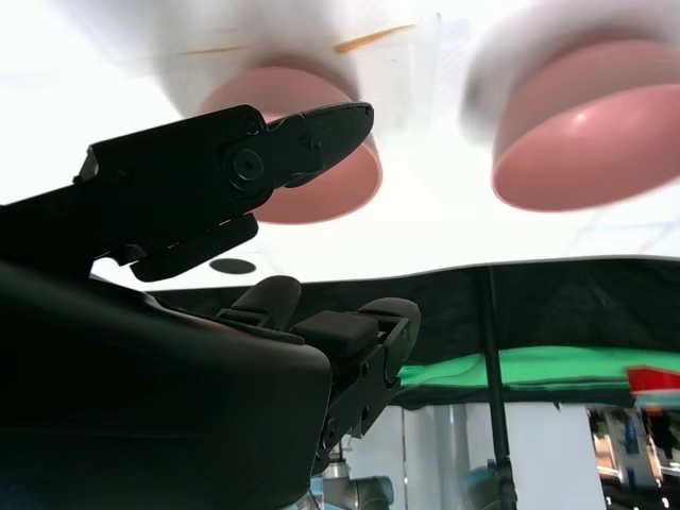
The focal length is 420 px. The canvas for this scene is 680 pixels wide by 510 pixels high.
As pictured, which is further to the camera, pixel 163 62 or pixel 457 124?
pixel 457 124

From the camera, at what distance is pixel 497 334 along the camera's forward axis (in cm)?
81.1

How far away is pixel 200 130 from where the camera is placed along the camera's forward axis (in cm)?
8.2

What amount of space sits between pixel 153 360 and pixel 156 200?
0.031 meters

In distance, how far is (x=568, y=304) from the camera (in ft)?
2.572

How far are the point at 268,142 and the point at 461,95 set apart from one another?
21.2 cm

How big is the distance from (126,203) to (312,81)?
0.193 meters

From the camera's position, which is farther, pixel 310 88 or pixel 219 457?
pixel 310 88

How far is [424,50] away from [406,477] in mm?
2072

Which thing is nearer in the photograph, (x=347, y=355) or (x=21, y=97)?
(x=347, y=355)

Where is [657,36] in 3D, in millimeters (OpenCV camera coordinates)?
(171, -121, 225)

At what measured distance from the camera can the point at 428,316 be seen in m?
0.852

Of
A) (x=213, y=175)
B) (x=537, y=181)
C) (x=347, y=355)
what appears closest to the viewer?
(x=213, y=175)

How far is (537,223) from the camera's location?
444 mm

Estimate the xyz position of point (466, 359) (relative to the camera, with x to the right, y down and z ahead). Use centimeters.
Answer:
(24.4, 19.9, 82.4)

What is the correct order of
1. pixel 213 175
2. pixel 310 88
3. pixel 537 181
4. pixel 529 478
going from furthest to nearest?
pixel 529 478
pixel 537 181
pixel 310 88
pixel 213 175

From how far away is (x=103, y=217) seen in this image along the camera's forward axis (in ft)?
0.234

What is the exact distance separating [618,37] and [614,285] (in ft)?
2.125

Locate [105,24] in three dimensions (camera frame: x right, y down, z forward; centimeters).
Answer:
(-12.5, -12.3, 21.8)

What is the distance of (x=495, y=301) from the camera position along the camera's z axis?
0.845 meters

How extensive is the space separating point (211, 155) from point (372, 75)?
0.195 m

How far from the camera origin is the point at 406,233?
46.7 cm

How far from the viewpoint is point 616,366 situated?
76.8 centimetres
